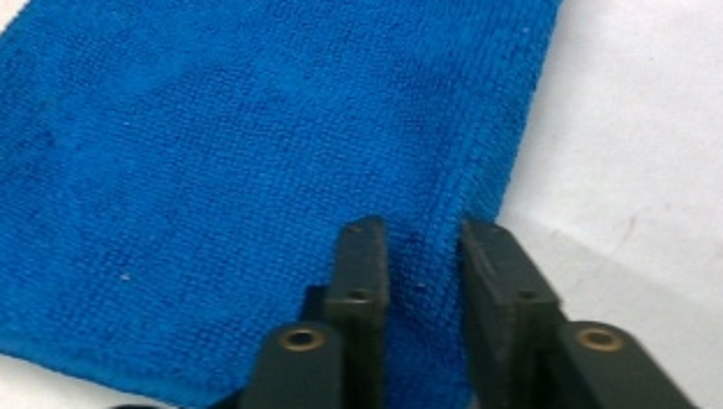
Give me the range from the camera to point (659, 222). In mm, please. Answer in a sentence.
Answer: From the viewpoint of this photo, point (659, 222) is 113 mm away.
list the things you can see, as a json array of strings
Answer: ["blue cloth", "black gripper fingers", "white surface"]
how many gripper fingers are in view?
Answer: there are two gripper fingers in view.
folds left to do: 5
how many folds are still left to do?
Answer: there are 5 folds left to do.
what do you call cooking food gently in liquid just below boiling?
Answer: simmering
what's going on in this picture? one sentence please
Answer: a black two-fingered gripper is held over a blue towel-like cloth lying on a white surface.
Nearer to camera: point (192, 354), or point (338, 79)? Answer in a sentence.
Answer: Measured from the camera, the closer of point (192, 354) and point (338, 79) is point (192, 354).
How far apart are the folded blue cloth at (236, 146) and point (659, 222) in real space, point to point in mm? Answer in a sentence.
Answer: A straight line from the folded blue cloth at (236, 146) to point (659, 222) would be 101 mm long.
